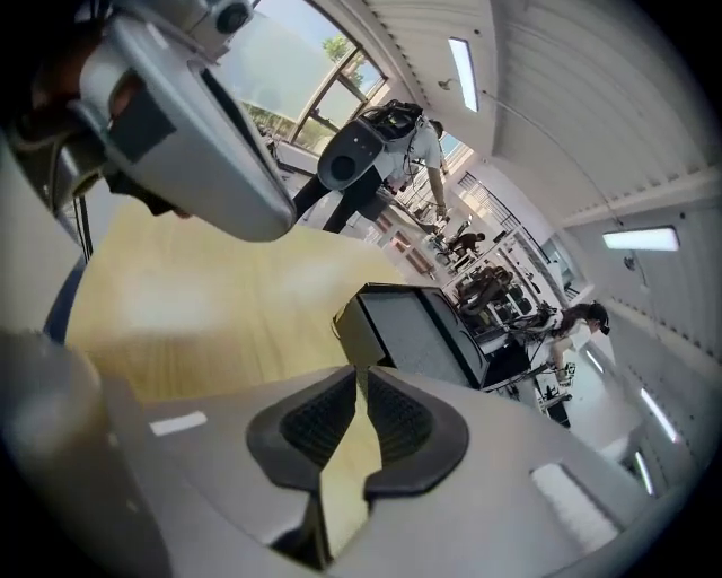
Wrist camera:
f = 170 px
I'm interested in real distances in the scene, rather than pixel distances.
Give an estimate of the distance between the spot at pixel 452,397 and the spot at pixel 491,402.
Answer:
0.7 inches.
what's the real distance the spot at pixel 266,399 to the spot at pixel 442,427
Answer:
2.8 inches.
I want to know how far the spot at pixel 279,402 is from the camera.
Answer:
2.3 inches.
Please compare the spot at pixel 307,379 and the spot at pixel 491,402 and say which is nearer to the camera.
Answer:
The spot at pixel 491,402.
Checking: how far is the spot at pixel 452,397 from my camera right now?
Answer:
2.5 inches.
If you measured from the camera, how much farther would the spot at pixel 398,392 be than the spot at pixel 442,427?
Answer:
1.1 inches.
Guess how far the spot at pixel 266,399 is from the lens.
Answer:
2.3 inches.
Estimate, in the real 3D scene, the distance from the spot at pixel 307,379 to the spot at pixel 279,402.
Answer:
1.0 inches.
